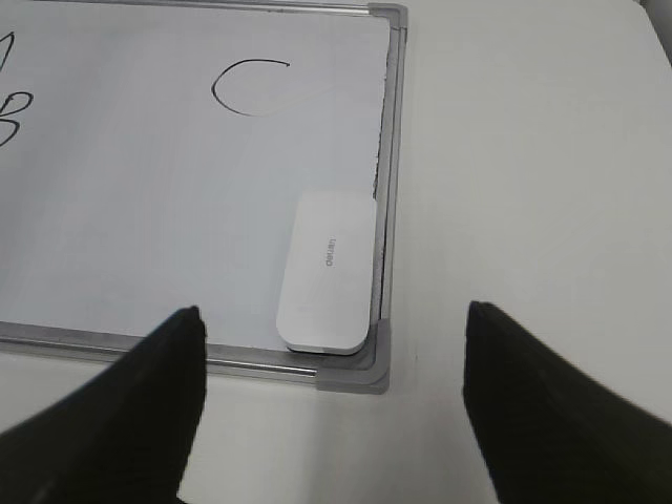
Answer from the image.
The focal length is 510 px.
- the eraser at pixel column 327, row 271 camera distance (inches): 13.9
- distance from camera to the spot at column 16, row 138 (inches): 18.6
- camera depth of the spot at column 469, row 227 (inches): 16.1
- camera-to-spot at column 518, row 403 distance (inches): 3.6
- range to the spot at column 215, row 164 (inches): 17.7
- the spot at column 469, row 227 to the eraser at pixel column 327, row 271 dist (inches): 5.1
